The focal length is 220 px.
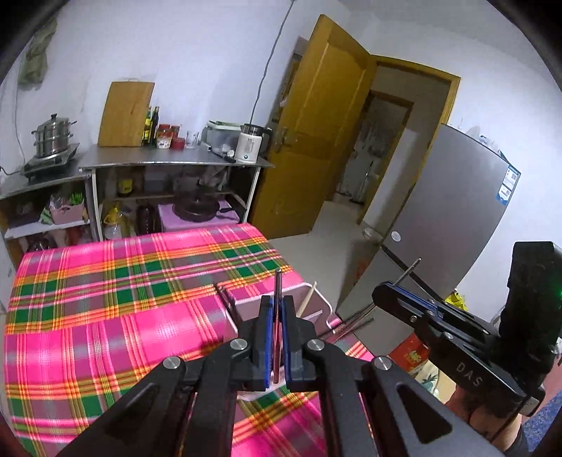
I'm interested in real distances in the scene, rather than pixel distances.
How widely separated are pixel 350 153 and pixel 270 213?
7.693ft

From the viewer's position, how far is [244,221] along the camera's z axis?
5.082 ft

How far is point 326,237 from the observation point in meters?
2.396

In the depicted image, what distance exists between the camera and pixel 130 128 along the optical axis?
0.971 metres

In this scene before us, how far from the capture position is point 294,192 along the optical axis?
1.803 m

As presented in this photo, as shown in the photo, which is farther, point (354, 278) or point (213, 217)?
point (354, 278)

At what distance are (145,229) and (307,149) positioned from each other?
1390 millimetres

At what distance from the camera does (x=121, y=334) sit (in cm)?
28.1

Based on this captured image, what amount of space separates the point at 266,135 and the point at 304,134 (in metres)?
0.394

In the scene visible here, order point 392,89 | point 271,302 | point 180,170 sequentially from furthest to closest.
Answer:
point 392,89
point 180,170
point 271,302

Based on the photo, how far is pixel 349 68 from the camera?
47.97 inches

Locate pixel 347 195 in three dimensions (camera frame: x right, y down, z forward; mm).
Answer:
(1254, -917, 3705)

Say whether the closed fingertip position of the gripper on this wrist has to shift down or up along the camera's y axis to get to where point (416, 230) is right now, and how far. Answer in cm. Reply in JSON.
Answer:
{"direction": "up", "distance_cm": 11.3}

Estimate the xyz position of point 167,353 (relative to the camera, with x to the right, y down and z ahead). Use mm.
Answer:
(-187, 179, 295)

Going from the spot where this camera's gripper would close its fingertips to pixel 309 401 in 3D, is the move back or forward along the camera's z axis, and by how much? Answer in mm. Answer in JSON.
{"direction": "forward", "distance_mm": 168}

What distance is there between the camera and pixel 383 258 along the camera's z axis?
112.3 cm

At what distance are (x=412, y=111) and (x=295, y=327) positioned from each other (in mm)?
3202

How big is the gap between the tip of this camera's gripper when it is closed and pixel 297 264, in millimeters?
1713

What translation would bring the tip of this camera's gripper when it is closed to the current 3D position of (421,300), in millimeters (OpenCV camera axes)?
(110, 7, 6)

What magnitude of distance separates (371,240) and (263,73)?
230.8 centimetres

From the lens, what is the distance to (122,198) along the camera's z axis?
3.745 feet

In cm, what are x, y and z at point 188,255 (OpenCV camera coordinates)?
(-22.5, 2.4, 51.0)

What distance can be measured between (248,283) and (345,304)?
1.099 metres

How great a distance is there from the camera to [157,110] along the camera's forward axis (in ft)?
3.385

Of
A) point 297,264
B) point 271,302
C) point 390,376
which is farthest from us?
point 297,264

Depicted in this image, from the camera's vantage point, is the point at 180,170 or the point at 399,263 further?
the point at 180,170

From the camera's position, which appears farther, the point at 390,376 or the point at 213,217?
the point at 213,217
